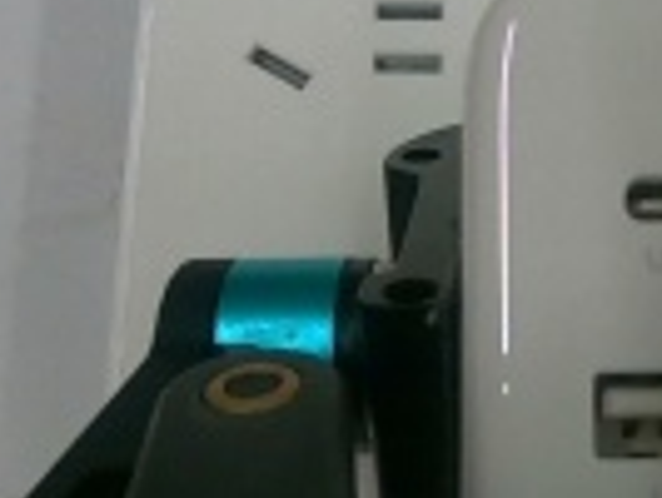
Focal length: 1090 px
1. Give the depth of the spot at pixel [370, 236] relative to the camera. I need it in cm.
About 12 cm.
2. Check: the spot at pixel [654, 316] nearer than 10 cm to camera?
Yes.
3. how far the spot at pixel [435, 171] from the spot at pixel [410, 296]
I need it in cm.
About 2 cm.
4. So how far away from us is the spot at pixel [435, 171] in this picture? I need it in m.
About 0.10 m.
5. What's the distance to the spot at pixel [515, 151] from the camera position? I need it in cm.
About 7 cm.
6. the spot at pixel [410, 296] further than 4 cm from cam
Yes.
